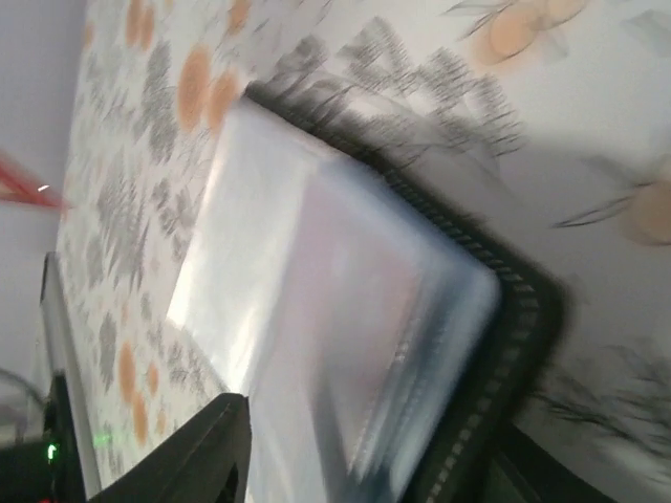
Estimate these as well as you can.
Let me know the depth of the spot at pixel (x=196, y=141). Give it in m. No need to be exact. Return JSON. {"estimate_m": 0.22}
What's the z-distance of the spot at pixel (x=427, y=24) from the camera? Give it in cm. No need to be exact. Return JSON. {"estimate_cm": 11}
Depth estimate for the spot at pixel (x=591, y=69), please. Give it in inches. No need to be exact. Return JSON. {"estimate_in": 3}
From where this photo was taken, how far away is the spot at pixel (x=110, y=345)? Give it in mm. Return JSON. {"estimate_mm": 346}
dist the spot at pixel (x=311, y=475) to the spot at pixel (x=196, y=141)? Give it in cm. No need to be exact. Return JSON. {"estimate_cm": 17}
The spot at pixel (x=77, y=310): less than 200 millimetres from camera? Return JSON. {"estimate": false}
